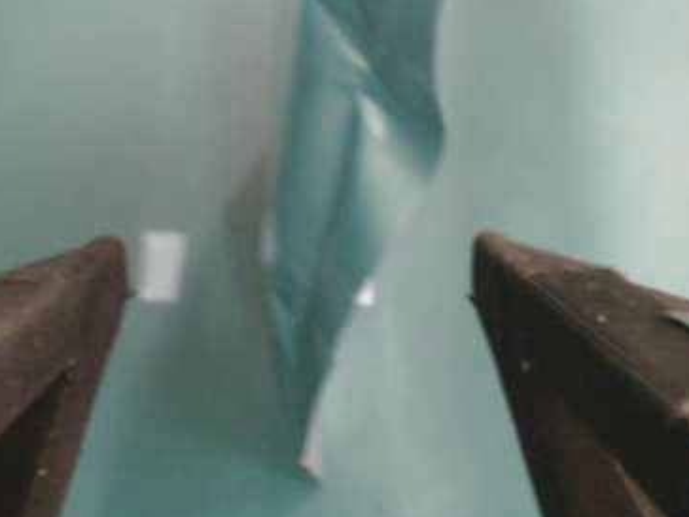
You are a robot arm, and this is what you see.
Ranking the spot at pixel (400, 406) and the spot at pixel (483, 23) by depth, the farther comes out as the spot at pixel (483, 23).
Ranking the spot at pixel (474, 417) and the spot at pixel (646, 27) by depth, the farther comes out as the spot at pixel (646, 27).
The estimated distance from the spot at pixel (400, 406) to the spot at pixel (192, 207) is 66 mm.
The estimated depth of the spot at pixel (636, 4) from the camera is 296 mm.
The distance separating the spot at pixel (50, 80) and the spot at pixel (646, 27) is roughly 145 mm.
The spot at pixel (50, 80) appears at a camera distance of 287 mm.
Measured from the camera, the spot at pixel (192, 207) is 264 mm away.
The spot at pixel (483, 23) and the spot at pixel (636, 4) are 38 mm apart.
